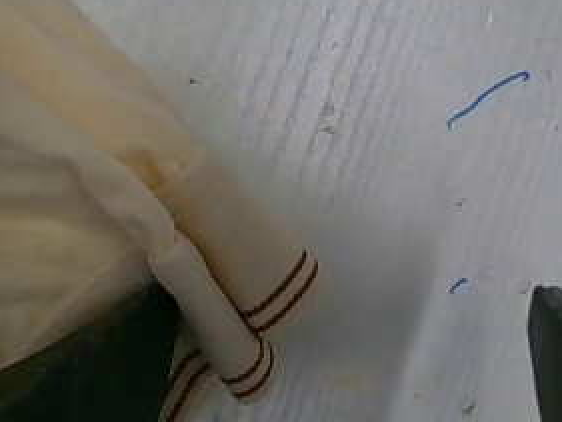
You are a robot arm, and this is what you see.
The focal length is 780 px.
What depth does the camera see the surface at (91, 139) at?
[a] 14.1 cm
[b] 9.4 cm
a

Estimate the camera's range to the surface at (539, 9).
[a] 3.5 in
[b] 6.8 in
b

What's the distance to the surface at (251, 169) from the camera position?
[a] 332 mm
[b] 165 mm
b

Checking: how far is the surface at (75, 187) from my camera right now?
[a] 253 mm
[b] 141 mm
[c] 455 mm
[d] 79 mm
b

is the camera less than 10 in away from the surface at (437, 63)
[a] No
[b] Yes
b

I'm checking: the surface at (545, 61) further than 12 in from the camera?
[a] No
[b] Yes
a

